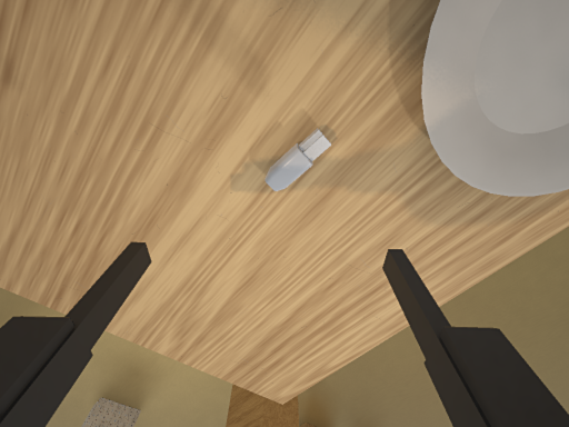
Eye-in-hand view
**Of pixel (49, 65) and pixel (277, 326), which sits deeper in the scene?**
pixel (277, 326)

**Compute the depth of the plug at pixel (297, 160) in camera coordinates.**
about 14.7 centimetres

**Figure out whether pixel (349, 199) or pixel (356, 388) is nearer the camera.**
pixel (349, 199)

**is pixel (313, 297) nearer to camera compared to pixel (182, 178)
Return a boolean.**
false

